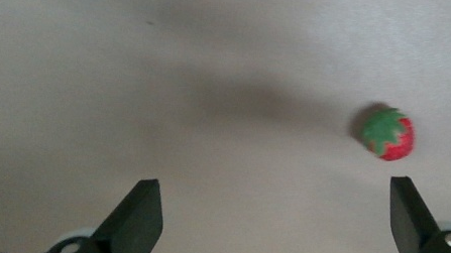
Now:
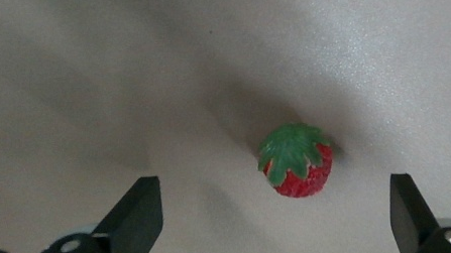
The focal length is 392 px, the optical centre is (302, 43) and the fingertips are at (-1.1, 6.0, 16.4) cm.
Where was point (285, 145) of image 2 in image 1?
[377, 127]
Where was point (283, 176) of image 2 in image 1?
[383, 148]
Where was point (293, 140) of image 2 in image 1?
[382, 122]
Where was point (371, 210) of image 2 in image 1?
out of view
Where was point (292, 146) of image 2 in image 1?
[382, 126]
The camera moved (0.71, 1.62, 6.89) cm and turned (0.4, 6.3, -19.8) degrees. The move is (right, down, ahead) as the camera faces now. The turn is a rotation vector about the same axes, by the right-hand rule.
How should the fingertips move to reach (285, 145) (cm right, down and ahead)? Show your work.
Same point in image 1: (377, 127)
Lens distortion: small, but there's too little parallax to triangulate reliably
Depth by eye ~ 16.4 cm
Right of the camera = (x - centre x) * depth / focal length = (285 - 302) * 16.4 / 392 = -0.7 cm
Down from the camera = (y - centre y) * depth / focal length = (145 - 43) * 16.4 / 392 = 4.3 cm
From the fingertips = (right, down, depth) - fingertips = (-0.7, 4.3, 16.4) - (-1.1, 6.0, 16.4) = (0.4, -1.7, 0.0) cm
Between the fingers? maybe
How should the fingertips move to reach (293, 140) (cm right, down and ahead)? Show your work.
Same point in image 1: (382, 122)
Lens distortion: small
With the camera's turn undone = (382, 122) rotated by (-0.4, -6.3, 19.8) degrees = (307, 139)
Disparity in x = 307 - 293 = 14 px
Pixels from centre = 307 - 302 = 5 px
Depth = (focal length * move right - pixels from centre * move ahead) / disparity = (392 * 0.71 - 5 * 6.89) / 14 = (278.32 - 34.45) / 14 = 243.87 / 14 = 17.4 cm
Right of the camera = (x - centre x) * depth / focal length = (293 - 302) * 17.4 / 392 = -0.4 cm
Down from the camera = (y - centre y) * depth / focal length = (140 - 43) * 17.4 / 392 = 4.3 cm
From the fingertips = (right, down, depth) - fingertips = (-0.4, 4.3, 17.4) - (-1.1, 6.0, 16.4) = (0.7, -1.7, 1.0) cm
Between the fingers? maybe
